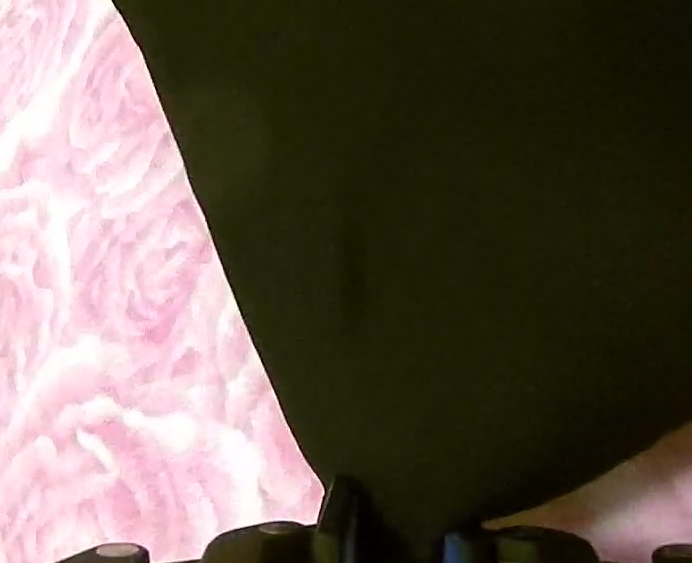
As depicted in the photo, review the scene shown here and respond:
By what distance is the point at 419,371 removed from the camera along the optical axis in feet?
0.557

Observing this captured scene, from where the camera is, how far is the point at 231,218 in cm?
22.4

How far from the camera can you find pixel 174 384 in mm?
258

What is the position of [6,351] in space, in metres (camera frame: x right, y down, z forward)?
(-0.164, 0.031, 0.337)

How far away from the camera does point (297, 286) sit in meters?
0.199

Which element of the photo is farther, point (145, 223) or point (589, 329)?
point (145, 223)

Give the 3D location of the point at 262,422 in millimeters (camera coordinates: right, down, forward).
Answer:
(-26, 43, 229)

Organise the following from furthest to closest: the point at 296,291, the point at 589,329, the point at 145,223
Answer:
the point at 145,223
the point at 296,291
the point at 589,329

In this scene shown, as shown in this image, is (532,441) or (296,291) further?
(296,291)

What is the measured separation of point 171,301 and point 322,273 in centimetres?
9.4

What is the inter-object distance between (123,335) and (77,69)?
15.8 cm

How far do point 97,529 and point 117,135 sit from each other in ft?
0.542

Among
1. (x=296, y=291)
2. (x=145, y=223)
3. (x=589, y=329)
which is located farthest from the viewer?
(x=145, y=223)

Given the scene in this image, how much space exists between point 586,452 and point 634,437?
0.42 inches

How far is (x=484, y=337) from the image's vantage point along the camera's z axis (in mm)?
162

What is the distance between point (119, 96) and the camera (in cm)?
32.3

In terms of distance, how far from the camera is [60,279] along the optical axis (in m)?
0.319

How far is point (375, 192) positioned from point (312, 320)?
0.036m

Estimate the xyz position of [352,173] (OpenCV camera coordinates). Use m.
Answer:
(0.001, -0.028, 0.193)

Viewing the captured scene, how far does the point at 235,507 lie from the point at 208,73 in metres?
0.141

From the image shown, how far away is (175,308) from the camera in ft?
0.872

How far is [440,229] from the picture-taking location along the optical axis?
175mm
